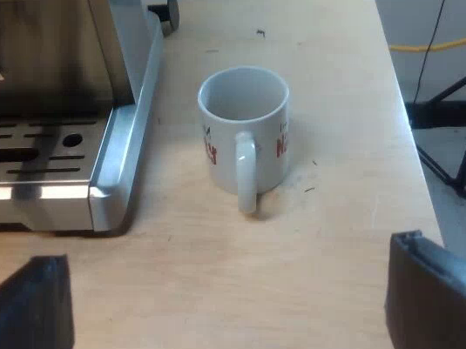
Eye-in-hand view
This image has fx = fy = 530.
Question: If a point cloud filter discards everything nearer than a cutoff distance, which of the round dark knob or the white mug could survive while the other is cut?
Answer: The round dark knob.

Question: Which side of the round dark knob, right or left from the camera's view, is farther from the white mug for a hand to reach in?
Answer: Left.

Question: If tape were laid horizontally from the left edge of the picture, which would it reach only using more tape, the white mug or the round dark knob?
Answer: The white mug.

